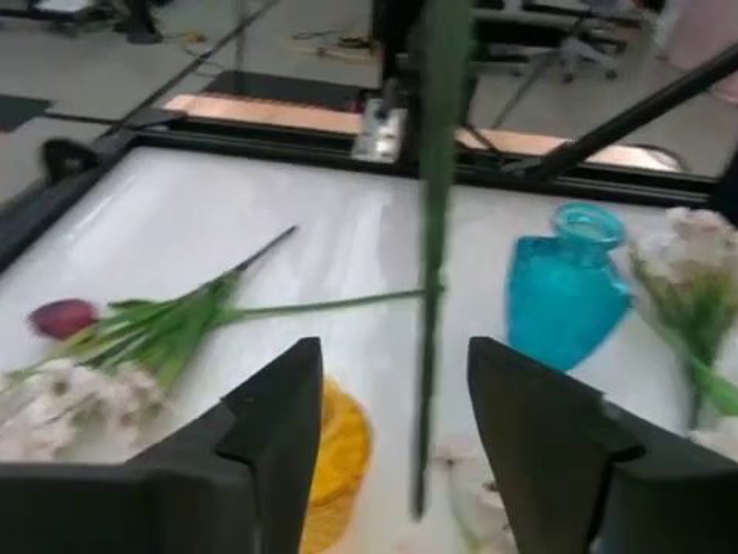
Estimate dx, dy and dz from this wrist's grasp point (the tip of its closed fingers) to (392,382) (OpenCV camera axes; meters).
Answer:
(0.012, 0.059, 0.267)

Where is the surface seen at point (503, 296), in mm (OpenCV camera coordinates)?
(123, 18, 463)

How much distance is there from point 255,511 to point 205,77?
3476 mm

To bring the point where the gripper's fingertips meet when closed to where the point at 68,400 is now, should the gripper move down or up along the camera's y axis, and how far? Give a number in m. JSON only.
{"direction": "down", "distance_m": 0.054}

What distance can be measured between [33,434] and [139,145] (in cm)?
43.2

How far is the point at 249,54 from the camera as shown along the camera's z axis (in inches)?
137.02

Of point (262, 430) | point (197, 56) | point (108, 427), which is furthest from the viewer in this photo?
point (197, 56)

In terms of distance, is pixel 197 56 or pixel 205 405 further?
pixel 197 56

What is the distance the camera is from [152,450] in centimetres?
6.2

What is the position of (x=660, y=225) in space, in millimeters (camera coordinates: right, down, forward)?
(328, -58, 571)

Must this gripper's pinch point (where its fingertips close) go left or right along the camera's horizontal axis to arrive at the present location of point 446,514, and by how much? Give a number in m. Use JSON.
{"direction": "right", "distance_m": 0.041}

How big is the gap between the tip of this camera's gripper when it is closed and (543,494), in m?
0.042

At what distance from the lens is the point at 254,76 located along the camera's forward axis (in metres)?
3.175

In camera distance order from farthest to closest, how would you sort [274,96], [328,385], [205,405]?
1. [274,96]
2. [205,405]
3. [328,385]

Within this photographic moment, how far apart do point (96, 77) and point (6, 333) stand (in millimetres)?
3263

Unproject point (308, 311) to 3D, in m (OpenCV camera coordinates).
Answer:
(-0.053, 0.030, 0.428)

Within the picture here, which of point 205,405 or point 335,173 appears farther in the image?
point 335,173

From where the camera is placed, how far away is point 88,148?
0.561 meters

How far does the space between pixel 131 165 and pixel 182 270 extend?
0.721 ft

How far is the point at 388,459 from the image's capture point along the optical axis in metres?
0.328

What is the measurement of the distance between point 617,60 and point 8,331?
4522 mm

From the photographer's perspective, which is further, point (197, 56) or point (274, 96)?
point (197, 56)

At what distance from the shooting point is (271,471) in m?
0.066

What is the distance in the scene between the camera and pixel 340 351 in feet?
1.302

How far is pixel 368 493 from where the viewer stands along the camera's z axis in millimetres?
309

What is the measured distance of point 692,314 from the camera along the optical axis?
438 mm
